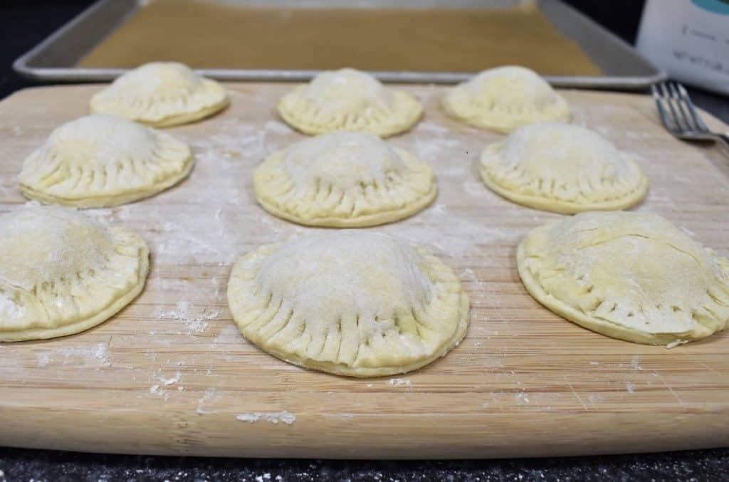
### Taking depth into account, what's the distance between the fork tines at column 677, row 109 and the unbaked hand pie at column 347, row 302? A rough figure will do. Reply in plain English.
It's about 26 cm.

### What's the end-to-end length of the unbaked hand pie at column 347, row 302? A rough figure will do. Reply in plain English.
Probably 9 cm.

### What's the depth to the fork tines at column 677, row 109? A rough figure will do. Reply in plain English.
Roughly 43 cm.

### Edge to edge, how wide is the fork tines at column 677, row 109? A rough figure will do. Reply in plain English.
It measures about 2 cm.

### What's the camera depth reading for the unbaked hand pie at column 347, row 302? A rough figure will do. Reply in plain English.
About 27 cm from the camera.

